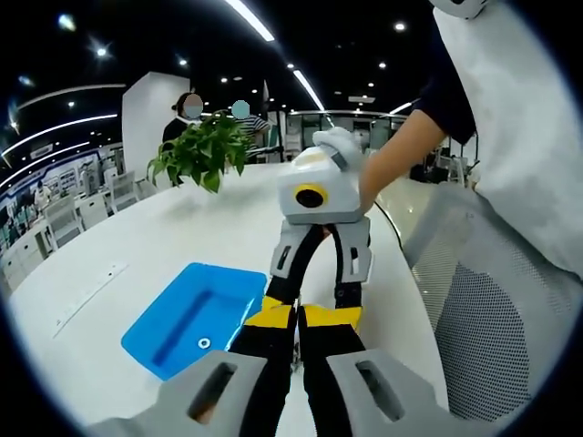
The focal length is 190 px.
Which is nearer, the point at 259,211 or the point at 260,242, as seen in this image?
the point at 260,242

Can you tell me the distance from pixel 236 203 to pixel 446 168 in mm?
5757

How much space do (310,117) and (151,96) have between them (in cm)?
419.5

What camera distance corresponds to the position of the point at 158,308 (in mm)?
170

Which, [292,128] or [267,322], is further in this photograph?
[292,128]

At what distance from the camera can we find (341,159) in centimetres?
15.7

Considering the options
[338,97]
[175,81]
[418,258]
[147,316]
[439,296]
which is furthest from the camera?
[338,97]

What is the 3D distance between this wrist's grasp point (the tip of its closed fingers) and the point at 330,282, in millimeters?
178

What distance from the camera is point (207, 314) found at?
21.8 cm

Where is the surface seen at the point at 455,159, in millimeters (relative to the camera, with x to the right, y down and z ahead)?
(4567, -1711, 3877)

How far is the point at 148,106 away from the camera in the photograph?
194.3 centimetres

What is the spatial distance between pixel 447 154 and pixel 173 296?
6439 millimetres

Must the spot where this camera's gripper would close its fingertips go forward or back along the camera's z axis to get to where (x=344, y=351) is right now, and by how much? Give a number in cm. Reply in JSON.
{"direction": "back", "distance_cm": 5.8}

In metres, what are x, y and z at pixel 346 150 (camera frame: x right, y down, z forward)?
(0.043, -0.058, 0.152)

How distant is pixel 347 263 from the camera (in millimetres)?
162

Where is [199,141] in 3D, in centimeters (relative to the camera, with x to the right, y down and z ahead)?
(-29.9, -24.5, 51.5)

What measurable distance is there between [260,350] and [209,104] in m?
5.25

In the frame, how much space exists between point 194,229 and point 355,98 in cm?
570.0

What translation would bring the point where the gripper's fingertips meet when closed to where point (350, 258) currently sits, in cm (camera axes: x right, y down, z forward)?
(4.5, -2.4, 4.8)

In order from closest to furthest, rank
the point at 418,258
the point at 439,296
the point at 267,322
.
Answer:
the point at 267,322 < the point at 439,296 < the point at 418,258

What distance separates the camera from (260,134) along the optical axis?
72.73 inches

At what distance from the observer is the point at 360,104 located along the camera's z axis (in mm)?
4658

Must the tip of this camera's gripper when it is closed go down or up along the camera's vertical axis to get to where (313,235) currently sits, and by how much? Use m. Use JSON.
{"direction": "up", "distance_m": 0.042}

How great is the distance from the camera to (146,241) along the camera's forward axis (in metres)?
0.41

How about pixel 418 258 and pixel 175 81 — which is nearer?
pixel 418 258

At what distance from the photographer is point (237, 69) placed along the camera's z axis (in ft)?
9.45

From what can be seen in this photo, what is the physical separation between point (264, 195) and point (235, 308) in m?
0.57
